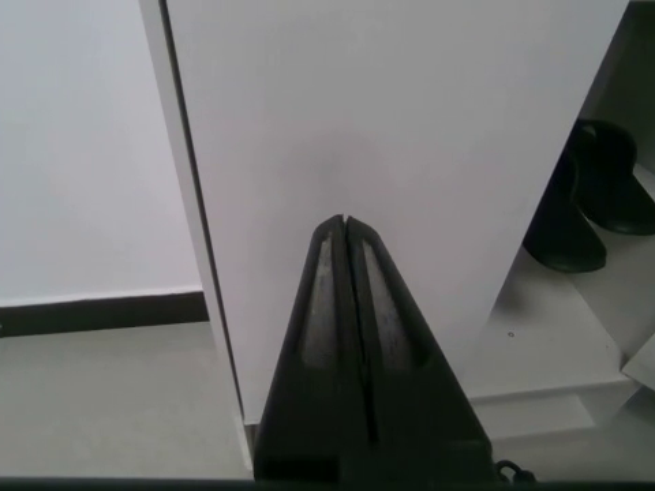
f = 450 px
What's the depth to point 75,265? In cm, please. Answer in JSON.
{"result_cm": 61}
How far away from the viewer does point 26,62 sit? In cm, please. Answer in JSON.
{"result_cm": 43}
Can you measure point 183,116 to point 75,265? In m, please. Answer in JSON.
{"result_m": 0.50}
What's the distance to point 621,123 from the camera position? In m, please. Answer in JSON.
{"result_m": 0.53}
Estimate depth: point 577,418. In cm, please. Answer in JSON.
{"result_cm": 61}
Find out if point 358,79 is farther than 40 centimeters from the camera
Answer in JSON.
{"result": false}
